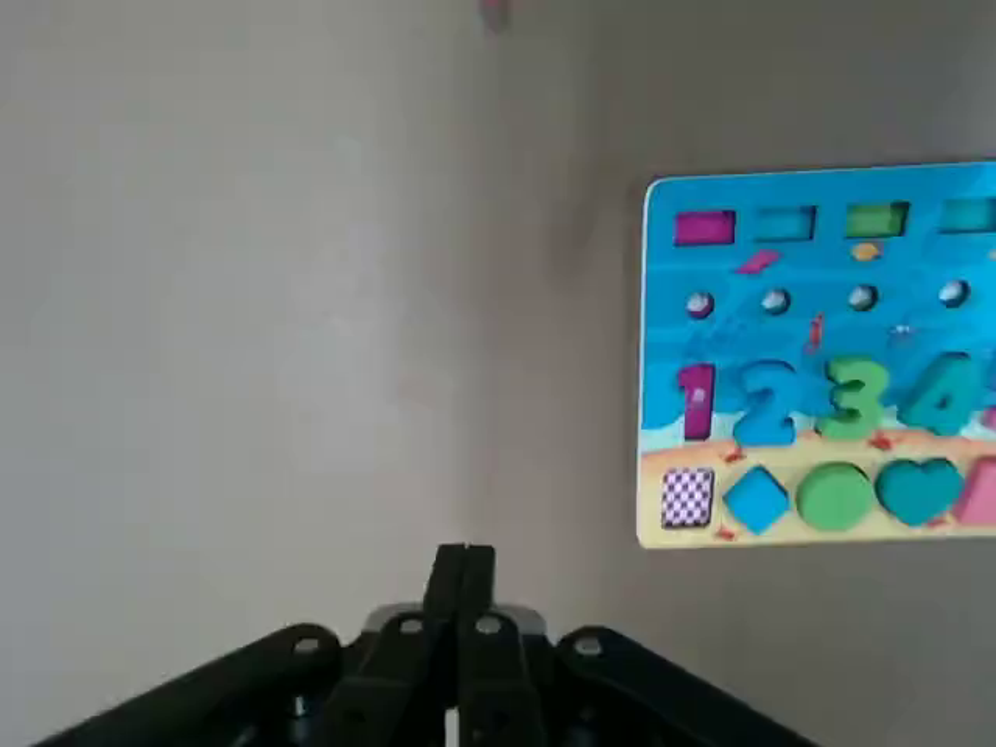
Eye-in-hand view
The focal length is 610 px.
Is the pixel column number of the toy board at (817, 319) higher than that of the image's centre column?
yes
Which side edge, left or right, could the green circle at (834, 497) reach with the shorter sideways trip?
right
